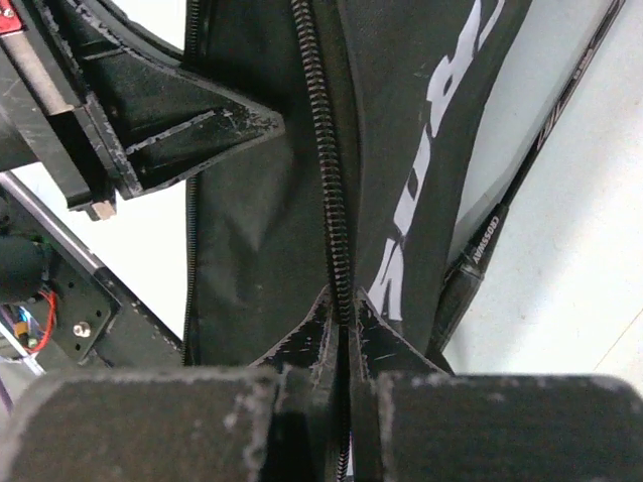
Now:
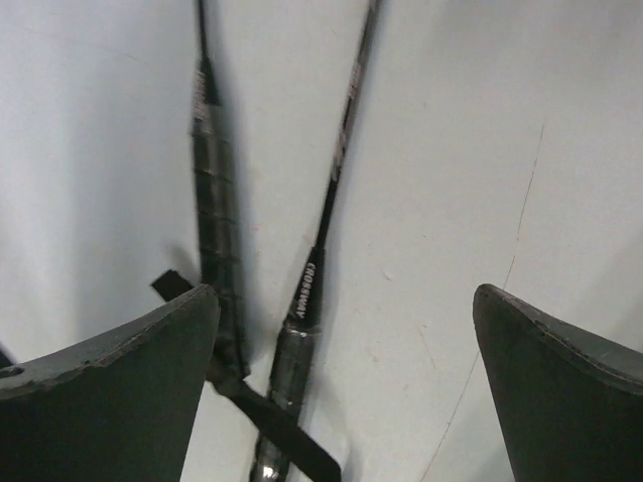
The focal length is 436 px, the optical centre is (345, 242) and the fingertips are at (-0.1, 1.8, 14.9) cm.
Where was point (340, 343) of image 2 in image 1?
[491, 295]
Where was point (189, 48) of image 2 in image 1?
out of view
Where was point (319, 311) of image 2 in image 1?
[488, 262]
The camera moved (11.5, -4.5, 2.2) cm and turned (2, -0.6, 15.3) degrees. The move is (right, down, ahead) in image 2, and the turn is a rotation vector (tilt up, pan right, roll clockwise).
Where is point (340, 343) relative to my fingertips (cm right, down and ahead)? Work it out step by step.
Match in image 1: (491, 295)
Lens distortion: small
With the camera's turn undone = (491, 295) rotated by (-2, 0.6, -15.3) degrees = (507, 269)
Disparity in x = 507 - 340 = 167 px
Pixels from centre = 507 - 345 = 162 px
Depth = (focal length × move right - pixels from centre × move ahead) / disparity = (436 × 11.5 - 162 × 2.2) / 167 = (5014 - 356.4) / 167 = 4657.6 / 167 = 27.9 cm
Right of the camera = (x - centre x) × depth / focal length = (340 - 345) × 27.9 / 436 = -0.3 cm
Down from the camera = (y - centre y) × depth / focal length = (343 - 242) × 27.9 / 436 = 6.5 cm
Offset = (right, down, depth) - fingertips = (-0.3, 6.5, 27.9) - (-0.1, 1.8, 14.9) = (-0.2, 4.7, 13.0) cm
Between the fingers? no
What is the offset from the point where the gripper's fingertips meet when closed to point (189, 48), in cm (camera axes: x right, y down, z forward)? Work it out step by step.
Match in image 1: out of view, so can't triangulate
Depth ≈ 29.3 cm
Right of the camera ≈ -10.6 cm
Down from the camera ≈ -13.2 cm
Offset = (right, down, depth) - fingertips = (-10.6, -13.2, 29.3) - (-0.1, 1.8, 14.9) = (-10.5, -15.0, 14.4) cm
Between the fingers? no
